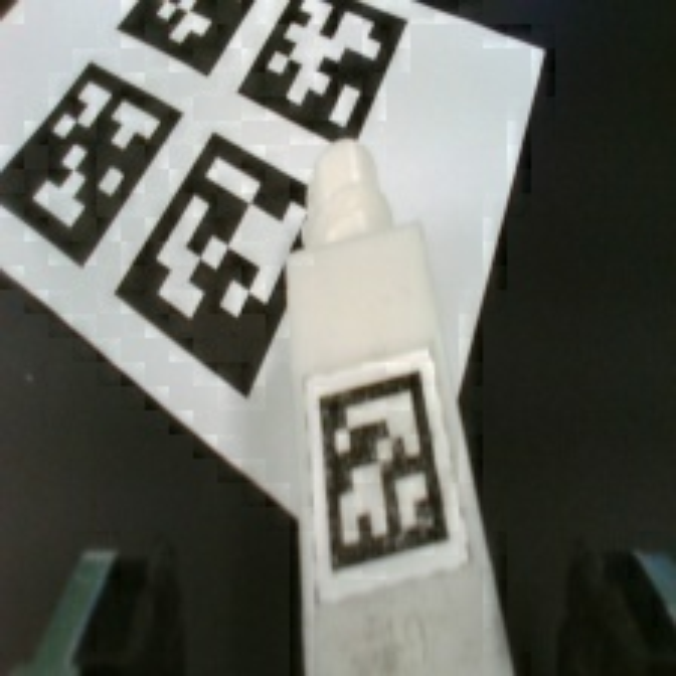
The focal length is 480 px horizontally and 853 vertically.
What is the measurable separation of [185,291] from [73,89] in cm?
8.1

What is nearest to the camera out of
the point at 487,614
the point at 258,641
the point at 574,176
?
the point at 487,614

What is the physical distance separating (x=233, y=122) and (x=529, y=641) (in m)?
0.128

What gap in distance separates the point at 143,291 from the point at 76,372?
0.84 inches

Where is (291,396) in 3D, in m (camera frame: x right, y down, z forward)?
(-0.013, 0.009, 0.124)

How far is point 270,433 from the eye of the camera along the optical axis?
12.0 centimetres

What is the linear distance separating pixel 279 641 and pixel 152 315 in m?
0.067

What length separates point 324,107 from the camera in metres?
0.167

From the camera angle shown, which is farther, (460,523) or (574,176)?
(574,176)

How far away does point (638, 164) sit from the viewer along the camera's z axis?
150 millimetres

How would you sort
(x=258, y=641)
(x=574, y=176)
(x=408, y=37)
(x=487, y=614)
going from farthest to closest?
1. (x=408, y=37)
2. (x=574, y=176)
3. (x=258, y=641)
4. (x=487, y=614)

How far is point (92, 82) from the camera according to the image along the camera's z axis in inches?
7.05

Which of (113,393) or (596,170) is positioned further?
(596,170)

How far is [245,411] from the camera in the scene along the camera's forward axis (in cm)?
12.3

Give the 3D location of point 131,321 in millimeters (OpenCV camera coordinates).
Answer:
(-60, -2, 136)

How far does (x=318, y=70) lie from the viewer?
174mm

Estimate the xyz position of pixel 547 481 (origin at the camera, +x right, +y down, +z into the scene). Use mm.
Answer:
(48, 20, 113)

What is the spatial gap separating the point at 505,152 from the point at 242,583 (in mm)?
109

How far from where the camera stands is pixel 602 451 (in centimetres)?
11.5

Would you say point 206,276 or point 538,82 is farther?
point 538,82

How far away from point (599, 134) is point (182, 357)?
0.445 feet

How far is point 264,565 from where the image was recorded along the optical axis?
0.108m

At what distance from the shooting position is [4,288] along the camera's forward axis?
0.144 meters
